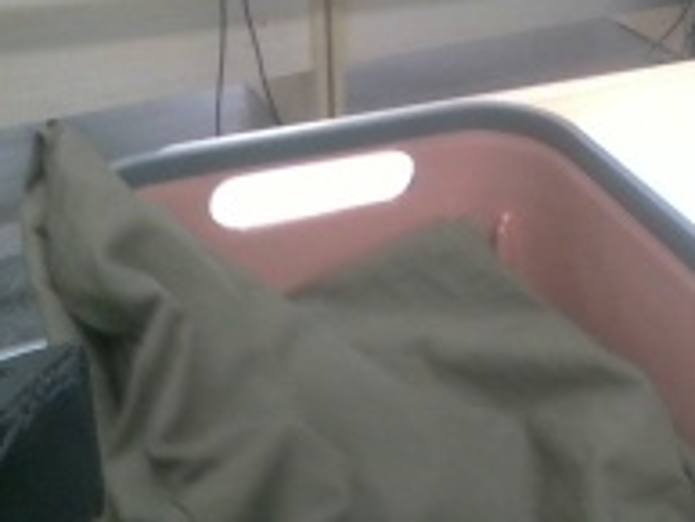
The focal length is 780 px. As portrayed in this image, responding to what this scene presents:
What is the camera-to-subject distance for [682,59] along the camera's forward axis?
2130mm

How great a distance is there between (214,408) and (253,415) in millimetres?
11

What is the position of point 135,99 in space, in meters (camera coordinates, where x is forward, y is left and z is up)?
(1.482, 0.392, 0.296)

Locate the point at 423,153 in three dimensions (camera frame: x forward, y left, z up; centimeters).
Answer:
(32.0, -3.1, 4.3)

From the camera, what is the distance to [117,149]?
1.742 metres

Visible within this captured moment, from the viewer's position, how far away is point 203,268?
0.219 meters

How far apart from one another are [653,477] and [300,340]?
12.8cm

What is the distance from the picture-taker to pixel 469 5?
169.0 centimetres

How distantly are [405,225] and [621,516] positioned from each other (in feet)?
0.512

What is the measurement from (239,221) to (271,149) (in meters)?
0.032

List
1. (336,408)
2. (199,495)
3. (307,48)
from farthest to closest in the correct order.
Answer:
(307,48) > (336,408) > (199,495)

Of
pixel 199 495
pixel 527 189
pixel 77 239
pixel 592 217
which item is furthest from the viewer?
pixel 527 189

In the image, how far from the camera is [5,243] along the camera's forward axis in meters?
1.543

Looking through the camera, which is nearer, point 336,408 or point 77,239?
point 77,239

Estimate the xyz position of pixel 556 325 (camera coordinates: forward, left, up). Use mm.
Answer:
(284, -76, -24)

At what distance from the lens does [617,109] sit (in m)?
0.560

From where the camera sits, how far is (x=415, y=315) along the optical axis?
31.2cm

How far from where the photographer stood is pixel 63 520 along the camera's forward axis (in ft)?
0.266

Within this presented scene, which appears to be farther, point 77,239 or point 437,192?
point 437,192

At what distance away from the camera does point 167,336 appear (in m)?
0.183

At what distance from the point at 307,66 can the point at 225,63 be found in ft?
0.586

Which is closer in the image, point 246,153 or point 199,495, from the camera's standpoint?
point 199,495

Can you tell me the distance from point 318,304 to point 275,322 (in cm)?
4.3
